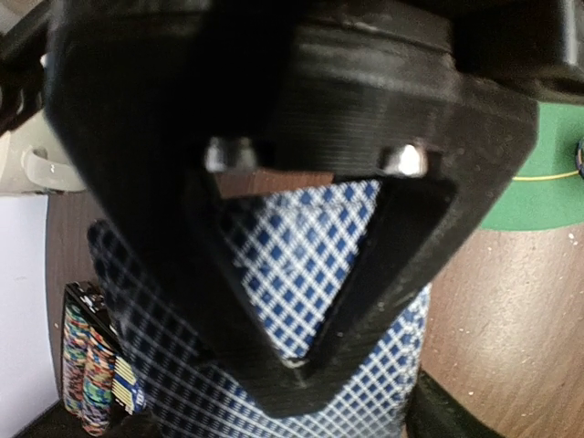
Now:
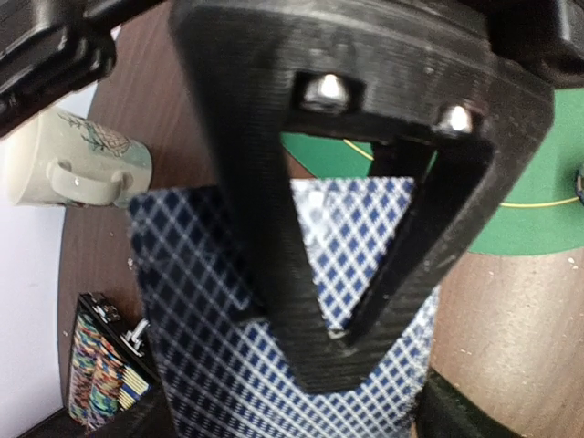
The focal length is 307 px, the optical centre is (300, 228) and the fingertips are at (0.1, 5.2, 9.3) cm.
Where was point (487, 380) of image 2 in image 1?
[486, 360]
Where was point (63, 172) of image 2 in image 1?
[38, 159]
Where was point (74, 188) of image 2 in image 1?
[50, 176]
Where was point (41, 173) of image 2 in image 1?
[16, 164]
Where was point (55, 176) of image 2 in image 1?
[29, 165]
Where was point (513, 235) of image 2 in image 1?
[512, 210]
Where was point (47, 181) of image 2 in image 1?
[23, 171]
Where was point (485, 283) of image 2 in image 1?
[484, 259]
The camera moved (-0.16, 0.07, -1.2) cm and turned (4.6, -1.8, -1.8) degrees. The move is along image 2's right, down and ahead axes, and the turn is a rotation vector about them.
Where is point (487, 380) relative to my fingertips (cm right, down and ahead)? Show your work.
Match in image 1: (486, 360)
Lens distortion: too large to triangulate
Depth ≈ 18.8 cm
Right of the camera ≈ 14.5 cm
Down from the camera ≈ 11.9 cm
Offset = (right, down, depth) − fingertips = (14.5, 11.9, 18.8) − (0.1, 5.2, 9.3) = (14.4, 6.7, 9.5) cm
Between the fingers? no
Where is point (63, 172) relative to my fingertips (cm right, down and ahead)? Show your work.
Match in image 1: (38, 159)
Lens distortion: too large to triangulate
Depth ≈ 16.8 cm
Right of the camera ≈ -16.6 cm
Down from the camera ≈ -3.9 cm
Offset = (right, down, depth) − fingertips = (-16.6, -3.9, 16.8) − (0.1, 5.2, 9.3) = (-16.7, -9.1, 7.5) cm
Between the fingers? no
